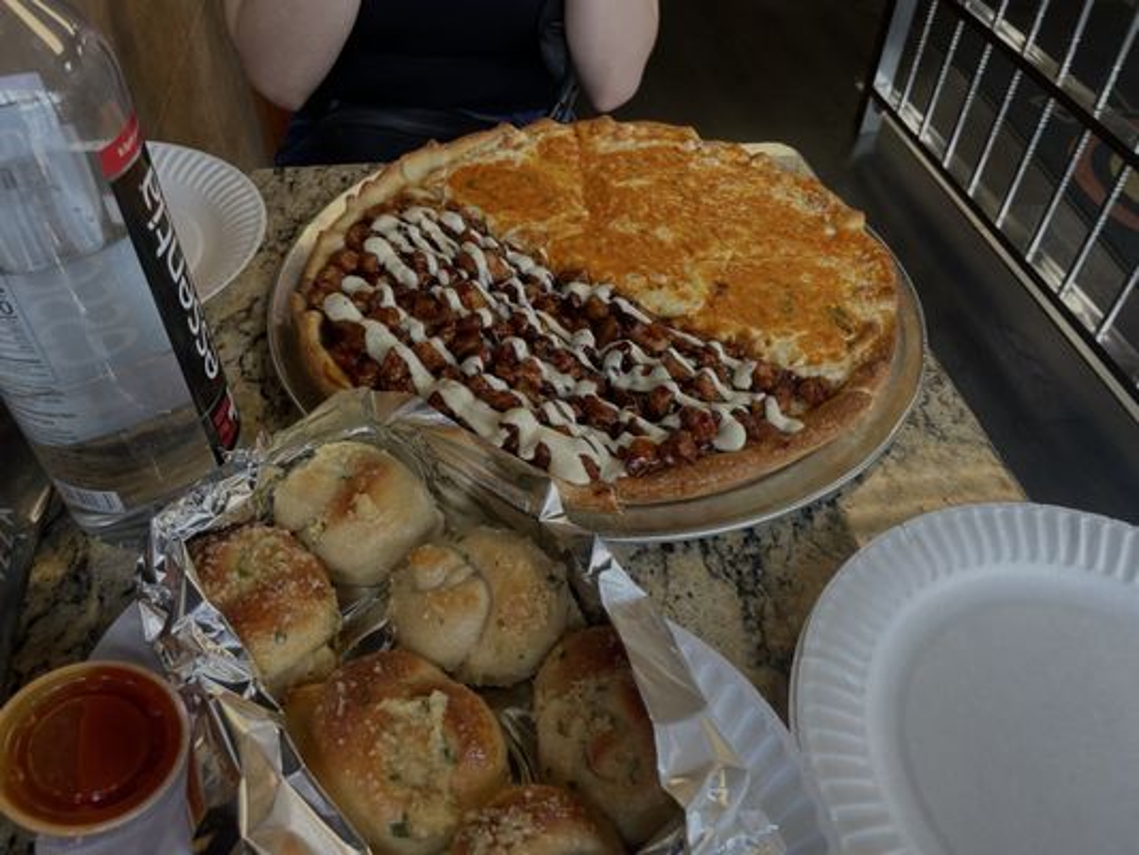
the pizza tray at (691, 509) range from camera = 894 mm
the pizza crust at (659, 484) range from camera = 893 mm
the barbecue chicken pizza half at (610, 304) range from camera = 1042 mm
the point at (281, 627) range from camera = 728 mm
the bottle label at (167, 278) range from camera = 769 mm
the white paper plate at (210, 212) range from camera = 1069 mm
